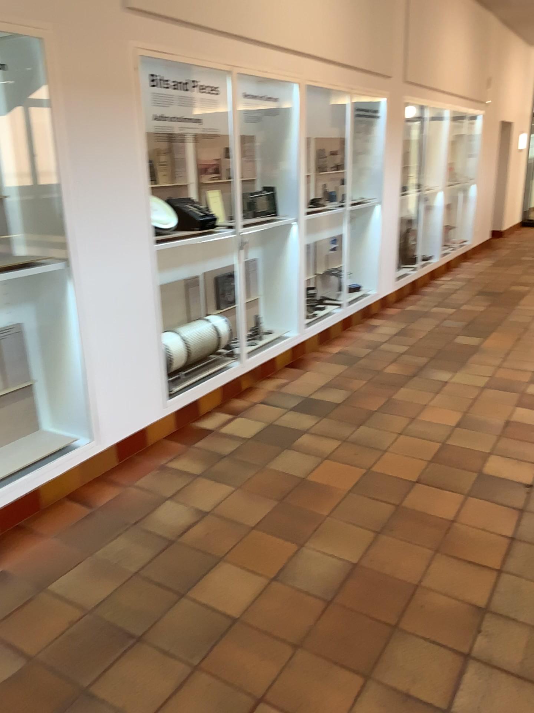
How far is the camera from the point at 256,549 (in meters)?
2.54

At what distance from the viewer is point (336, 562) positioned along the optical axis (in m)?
2.44

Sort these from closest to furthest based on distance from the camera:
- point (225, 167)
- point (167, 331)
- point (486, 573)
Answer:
point (486, 573)
point (167, 331)
point (225, 167)

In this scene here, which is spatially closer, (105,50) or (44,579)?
(44,579)

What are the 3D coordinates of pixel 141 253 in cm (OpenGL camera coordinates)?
(-69, 53, -329)

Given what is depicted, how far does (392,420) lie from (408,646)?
5.99 ft

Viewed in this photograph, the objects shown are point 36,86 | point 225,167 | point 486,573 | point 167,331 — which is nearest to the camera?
point 486,573

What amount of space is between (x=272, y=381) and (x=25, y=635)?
2.62m

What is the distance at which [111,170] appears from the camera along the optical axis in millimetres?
3000

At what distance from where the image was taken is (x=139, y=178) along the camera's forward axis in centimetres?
316

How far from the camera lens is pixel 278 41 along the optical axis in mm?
4000

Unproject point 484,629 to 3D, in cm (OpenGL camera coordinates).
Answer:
(76, -98, -207)

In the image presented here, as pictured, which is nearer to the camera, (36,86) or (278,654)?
(278,654)

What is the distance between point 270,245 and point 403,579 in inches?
125

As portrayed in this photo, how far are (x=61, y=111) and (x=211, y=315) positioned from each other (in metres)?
1.96

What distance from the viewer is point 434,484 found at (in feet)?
9.77

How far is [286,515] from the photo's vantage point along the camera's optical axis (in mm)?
2777

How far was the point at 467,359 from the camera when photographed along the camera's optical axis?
4777mm

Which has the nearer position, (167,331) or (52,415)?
(52,415)

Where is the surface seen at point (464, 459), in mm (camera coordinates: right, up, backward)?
(1085, -605, -3229)

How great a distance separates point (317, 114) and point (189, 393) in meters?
2.56

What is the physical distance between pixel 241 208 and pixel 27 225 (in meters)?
1.87

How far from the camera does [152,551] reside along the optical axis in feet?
8.32
